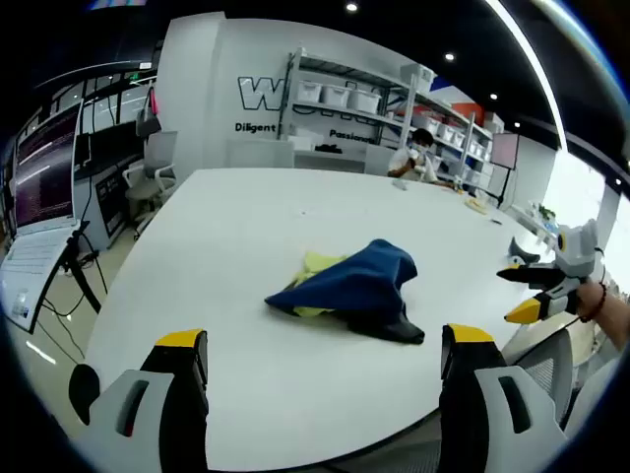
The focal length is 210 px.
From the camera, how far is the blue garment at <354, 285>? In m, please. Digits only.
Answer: 0.280
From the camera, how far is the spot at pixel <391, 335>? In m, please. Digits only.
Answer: 0.287
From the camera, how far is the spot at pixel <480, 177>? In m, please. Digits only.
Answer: 3.422
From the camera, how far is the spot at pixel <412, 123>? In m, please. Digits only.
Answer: 2.591
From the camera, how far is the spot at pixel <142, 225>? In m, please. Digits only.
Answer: 1.458
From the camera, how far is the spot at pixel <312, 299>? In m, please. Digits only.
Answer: 0.286
